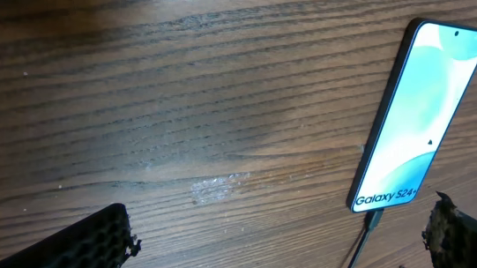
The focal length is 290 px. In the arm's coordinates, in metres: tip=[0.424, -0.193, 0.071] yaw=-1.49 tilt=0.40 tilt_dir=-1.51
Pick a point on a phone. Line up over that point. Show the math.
Phone: at (419, 116)
Spot straight below the gripper: (214, 122)
Offset right in the image ≈ 0.151 m
Offset up in the image ≈ -0.020 m, ignoring height (the point only appears above the landing spot because of the viewpoint)
Image right, in the arm's axes = (cos(yaw), sin(yaw)) = (cos(-1.49), sin(-1.49)) = (0.081, -0.997)
Image up, in the arm's axes = (-sin(yaw), cos(yaw)) = (0.997, 0.081)
Move = offset right · image right + offset up · image up = 0.151 · (0.081, -0.997) + (-0.020) · (0.997, 0.081) = (-0.008, -0.152) m
Goal = tip + move = (0.424, -0.193) + (-0.008, -0.152) = (0.416, -0.345) m
Length of the move = √((-0.008)² + (-0.152)²) = 0.152 m
Lined up to begin with (within 0.02 m)? 0.152 ≥ 0.02, so no
